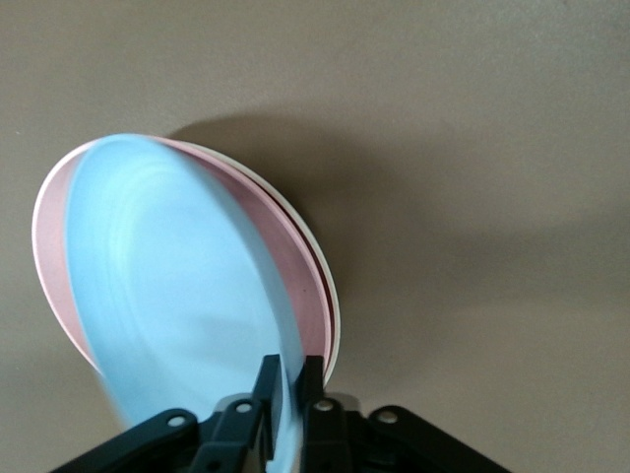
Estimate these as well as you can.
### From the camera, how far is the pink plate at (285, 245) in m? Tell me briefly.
It's about 0.185 m away.

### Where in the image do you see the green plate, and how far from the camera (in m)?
I can't see the green plate here.

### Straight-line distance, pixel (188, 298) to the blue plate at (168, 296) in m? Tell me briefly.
Around 0.013 m.

